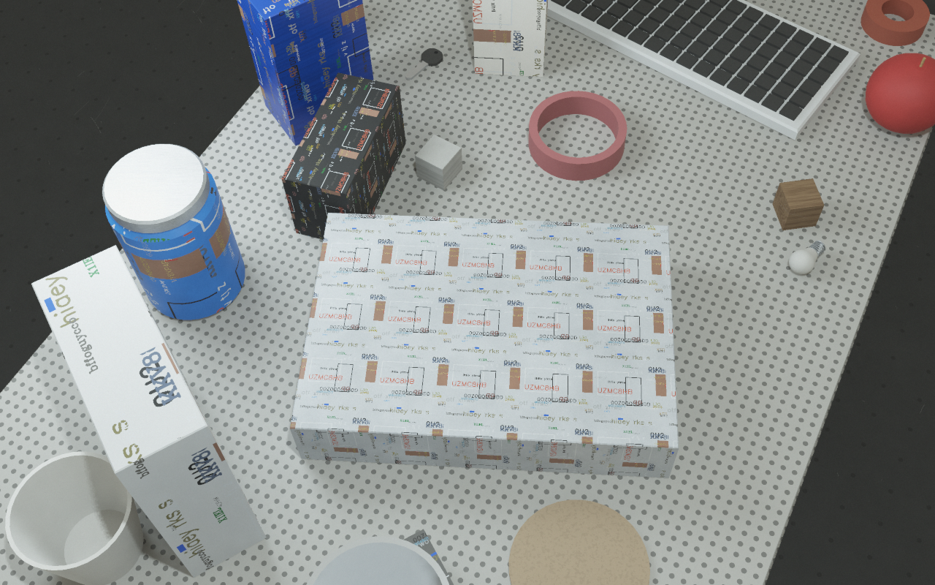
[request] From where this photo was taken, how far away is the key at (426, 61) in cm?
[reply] 106.5
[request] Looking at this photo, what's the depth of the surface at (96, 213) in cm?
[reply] 189.6
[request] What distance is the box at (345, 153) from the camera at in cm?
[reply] 90.2
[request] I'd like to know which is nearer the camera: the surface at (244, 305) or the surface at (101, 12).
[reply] surface at (244, 305)
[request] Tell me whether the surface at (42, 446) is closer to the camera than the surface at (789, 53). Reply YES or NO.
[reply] YES
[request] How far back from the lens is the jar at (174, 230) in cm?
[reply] 80.6
